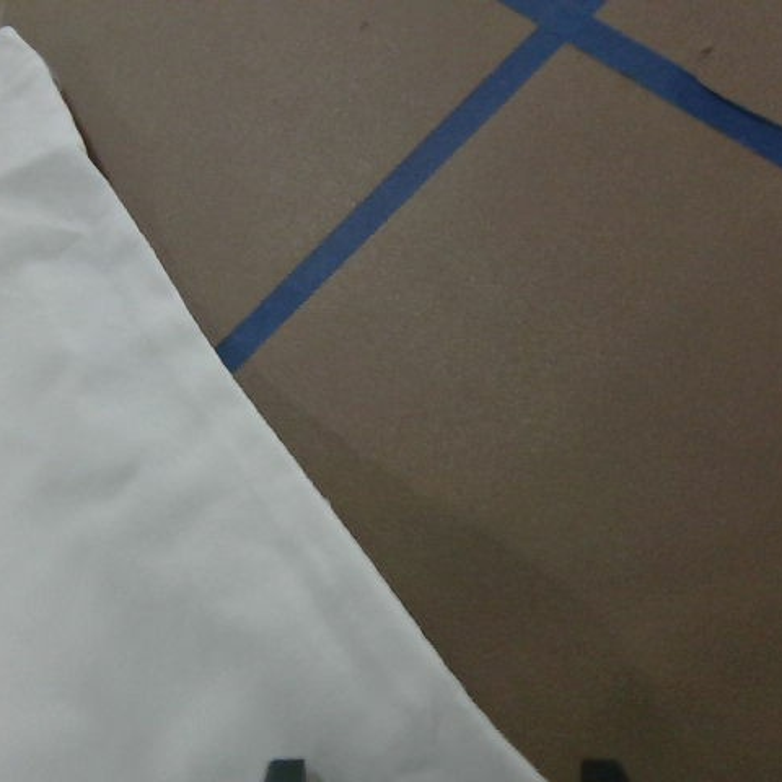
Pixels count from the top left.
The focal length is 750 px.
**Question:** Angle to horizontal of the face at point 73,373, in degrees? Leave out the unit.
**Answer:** 8

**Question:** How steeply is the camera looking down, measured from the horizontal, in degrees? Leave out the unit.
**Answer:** 65

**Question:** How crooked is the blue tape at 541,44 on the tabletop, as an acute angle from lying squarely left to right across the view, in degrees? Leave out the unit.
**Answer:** 43

